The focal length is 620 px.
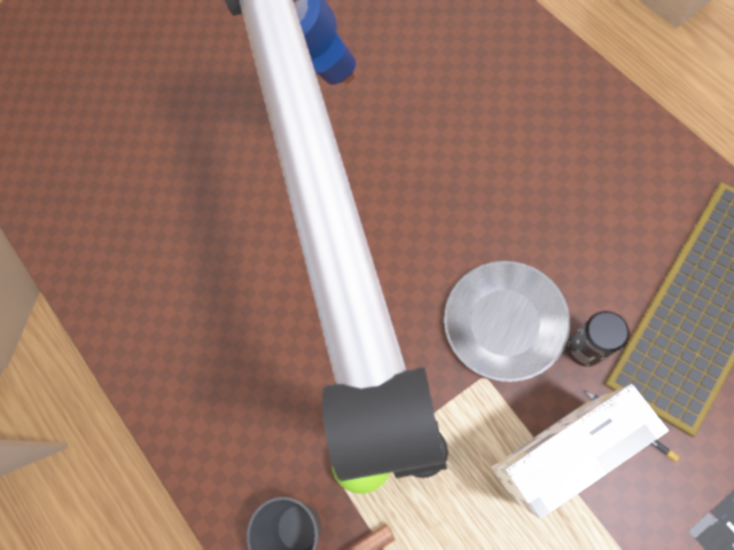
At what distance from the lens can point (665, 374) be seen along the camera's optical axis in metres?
0.86

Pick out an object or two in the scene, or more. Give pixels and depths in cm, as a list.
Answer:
- cup (283,526): 87.5 cm
- box (578,450): 64.9 cm
- keyboard (707,307): 87.9 cm
- can (598,338): 76.9 cm

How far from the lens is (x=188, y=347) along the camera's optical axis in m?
0.97

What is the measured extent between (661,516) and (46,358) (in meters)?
1.60

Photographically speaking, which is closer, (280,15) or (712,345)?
(280,15)

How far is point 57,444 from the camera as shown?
1632mm

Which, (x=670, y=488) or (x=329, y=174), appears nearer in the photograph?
(x=329, y=174)

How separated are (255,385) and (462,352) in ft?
1.04

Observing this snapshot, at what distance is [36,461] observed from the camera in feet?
5.48

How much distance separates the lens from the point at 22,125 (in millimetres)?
1134

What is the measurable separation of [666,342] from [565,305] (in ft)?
0.47

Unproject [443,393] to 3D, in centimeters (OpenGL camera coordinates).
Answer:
(11.1, -17.3, -90.4)

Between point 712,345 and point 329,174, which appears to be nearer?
point 329,174

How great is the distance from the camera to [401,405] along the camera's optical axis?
1.085 feet

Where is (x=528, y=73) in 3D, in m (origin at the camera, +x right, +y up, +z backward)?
(0.269, 0.336, -1.035)

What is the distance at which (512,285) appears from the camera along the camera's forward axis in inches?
36.60

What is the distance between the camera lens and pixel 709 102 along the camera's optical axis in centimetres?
172.8

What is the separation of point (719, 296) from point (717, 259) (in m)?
0.06
